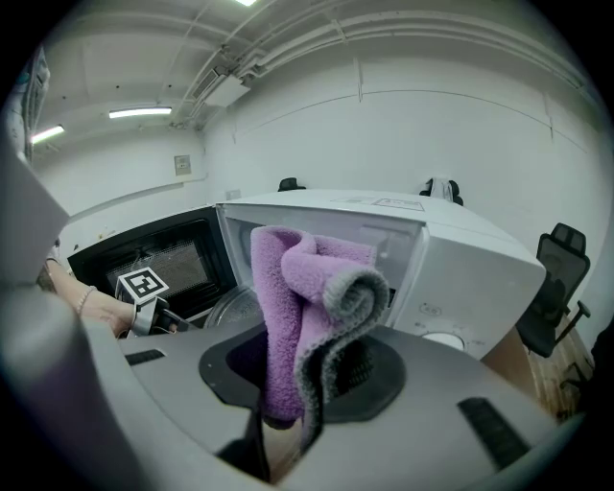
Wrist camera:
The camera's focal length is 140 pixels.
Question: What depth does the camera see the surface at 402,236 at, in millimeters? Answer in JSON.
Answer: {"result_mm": 95}

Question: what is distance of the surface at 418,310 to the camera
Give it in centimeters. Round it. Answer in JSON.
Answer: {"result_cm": 7}

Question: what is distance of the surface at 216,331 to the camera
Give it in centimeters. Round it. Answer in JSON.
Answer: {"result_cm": 6}

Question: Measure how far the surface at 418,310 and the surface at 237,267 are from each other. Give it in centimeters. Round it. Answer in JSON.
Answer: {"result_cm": 35}

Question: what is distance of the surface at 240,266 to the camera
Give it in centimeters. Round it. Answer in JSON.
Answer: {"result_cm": 34}

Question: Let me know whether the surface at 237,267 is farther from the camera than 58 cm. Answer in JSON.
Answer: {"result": false}

